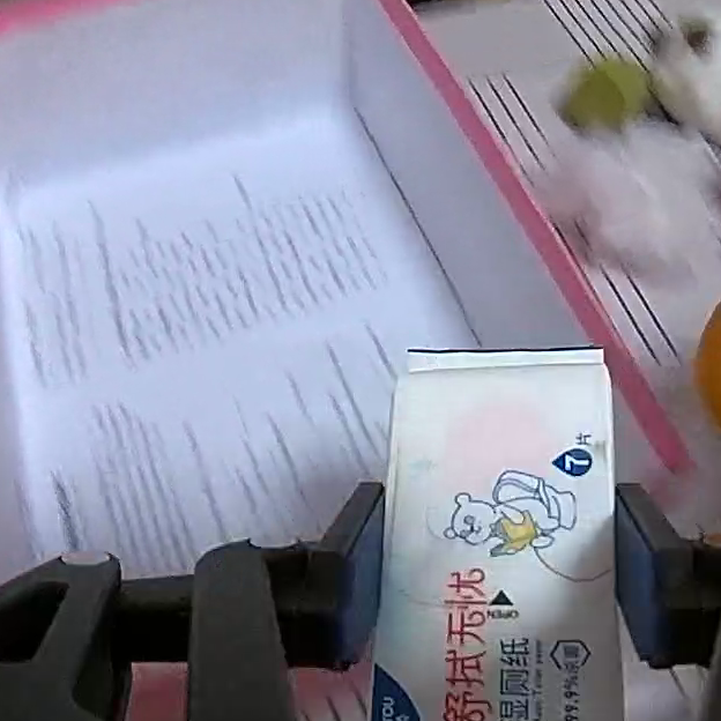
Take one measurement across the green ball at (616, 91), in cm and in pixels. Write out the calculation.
Real size ≈ 4.9 cm
Edge pixels: (559, 97), (653, 88)
Apparent size = sqrt((653 - 559)^2 + (97 - 88)^2) = 94 px
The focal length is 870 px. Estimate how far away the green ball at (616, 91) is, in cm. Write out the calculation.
Distance from the camera = focal length * real size / apparent size = 870 * 4.9 / 94 = 45.4 cm
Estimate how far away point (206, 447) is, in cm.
31.8
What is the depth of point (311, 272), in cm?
37.3
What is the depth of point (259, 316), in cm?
35.6
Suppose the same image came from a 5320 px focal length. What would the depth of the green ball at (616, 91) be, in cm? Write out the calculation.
Distance from the camera = focal length * real size / apparent size = 5320 * 4.9 / 94 = 277.3 cm
